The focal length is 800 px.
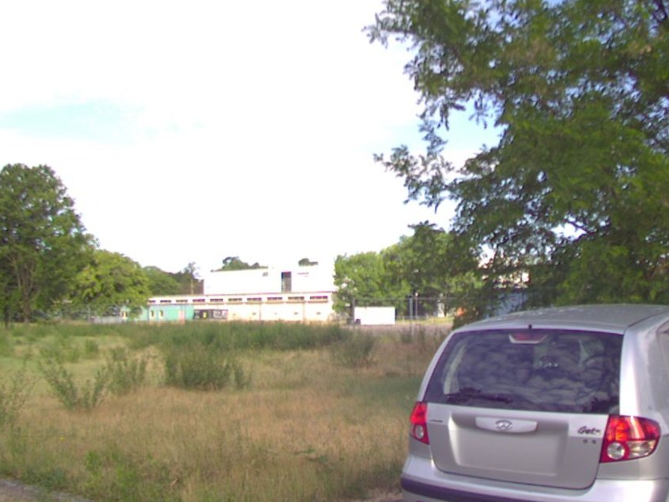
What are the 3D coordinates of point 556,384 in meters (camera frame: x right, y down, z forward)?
(1.26, 0.73, 4.40)

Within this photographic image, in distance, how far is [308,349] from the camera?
897 inches

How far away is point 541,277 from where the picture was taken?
8.69 metres

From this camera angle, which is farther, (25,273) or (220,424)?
(25,273)

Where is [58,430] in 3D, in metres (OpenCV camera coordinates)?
(-3.34, 2.14, 9.83)

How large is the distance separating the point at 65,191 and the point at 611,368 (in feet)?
192

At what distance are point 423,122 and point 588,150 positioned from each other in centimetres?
505

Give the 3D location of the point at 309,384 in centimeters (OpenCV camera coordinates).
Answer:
(-44, 240, 1467)

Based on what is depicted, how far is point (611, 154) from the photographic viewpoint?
25.6 feet

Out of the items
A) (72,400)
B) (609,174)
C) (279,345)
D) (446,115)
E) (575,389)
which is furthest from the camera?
(279,345)

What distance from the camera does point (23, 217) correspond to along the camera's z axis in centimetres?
5371

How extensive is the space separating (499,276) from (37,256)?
161 ft

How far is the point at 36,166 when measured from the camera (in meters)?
56.8

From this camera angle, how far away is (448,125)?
9054mm

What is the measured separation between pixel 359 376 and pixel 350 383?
5.60 feet

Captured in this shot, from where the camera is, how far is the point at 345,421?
959 cm

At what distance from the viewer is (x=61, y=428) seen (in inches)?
424

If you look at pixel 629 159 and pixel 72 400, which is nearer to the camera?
pixel 629 159

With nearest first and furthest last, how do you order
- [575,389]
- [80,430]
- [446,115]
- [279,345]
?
[575,389]
[446,115]
[80,430]
[279,345]

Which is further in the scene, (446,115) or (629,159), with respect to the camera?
(446,115)

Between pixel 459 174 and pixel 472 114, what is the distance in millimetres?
2521

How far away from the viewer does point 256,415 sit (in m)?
10.5

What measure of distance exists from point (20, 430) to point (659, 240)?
7582 millimetres
